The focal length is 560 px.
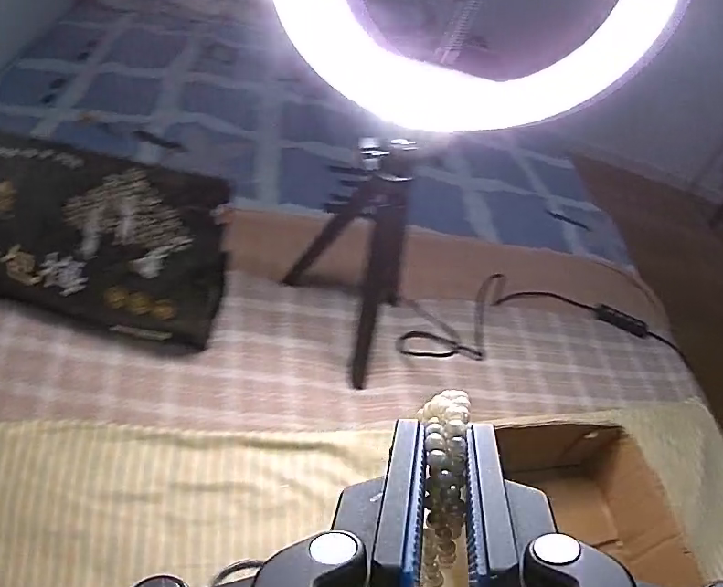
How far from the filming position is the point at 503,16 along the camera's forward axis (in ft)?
5.018

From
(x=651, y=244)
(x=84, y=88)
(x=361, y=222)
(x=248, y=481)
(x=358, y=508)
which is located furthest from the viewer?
(x=651, y=244)

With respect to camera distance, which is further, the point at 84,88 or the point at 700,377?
the point at 700,377

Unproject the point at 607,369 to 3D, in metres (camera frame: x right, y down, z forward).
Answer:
(0.265, 0.083, 0.568)

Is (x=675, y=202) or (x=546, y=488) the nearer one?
(x=546, y=488)

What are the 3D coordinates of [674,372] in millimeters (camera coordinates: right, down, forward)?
(370, 96, 594)

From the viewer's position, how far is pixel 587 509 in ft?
1.381

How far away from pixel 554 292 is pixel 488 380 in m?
0.190

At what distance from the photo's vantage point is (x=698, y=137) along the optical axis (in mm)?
1864

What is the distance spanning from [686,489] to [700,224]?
1.751 meters

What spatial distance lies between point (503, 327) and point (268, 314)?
0.242 m

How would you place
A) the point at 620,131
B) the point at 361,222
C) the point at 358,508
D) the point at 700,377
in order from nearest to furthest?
the point at 358,508 → the point at 361,222 → the point at 700,377 → the point at 620,131

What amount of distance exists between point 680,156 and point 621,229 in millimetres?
659

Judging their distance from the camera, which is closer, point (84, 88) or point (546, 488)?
point (546, 488)

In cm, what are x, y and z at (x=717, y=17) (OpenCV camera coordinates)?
(119.9, -97.8, 150.0)

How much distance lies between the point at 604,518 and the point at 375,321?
0.258 m

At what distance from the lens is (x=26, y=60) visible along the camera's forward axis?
743 mm

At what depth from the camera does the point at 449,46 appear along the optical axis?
1.078 ft

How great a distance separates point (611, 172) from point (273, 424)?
1859 mm

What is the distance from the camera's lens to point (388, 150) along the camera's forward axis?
39.7 cm

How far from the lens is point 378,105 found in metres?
0.351

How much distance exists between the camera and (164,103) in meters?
0.731

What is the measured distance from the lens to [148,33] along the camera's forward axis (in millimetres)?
889
